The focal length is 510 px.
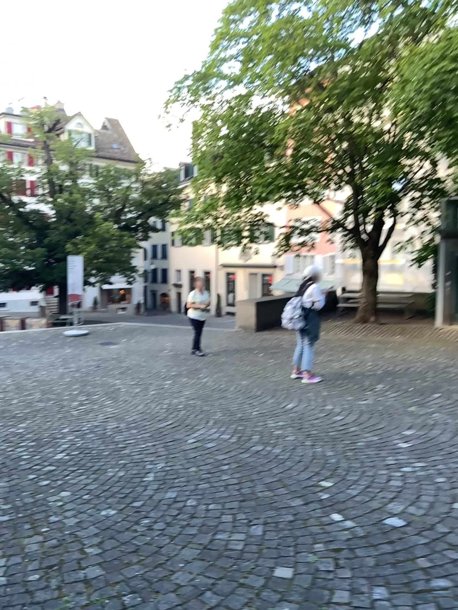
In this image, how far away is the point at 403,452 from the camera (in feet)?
12.1

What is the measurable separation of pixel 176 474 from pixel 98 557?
1078 millimetres

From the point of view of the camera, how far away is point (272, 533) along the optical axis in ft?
8.59

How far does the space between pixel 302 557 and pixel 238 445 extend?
5.63ft

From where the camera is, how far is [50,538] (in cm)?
269

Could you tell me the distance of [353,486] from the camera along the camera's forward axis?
315 centimetres

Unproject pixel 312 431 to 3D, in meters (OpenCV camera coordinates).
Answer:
(0.72, 1.13, 4.35)

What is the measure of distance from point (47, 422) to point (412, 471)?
11.1 ft

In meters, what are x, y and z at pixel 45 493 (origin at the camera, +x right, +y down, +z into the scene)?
(-1.18, 1.26, 3.29)

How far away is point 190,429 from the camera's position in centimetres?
461

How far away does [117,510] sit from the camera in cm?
298

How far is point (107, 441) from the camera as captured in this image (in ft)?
14.2

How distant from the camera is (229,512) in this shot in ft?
9.47

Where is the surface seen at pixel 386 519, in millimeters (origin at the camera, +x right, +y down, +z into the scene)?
(838, 1170, 2701)

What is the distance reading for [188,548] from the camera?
2.52m
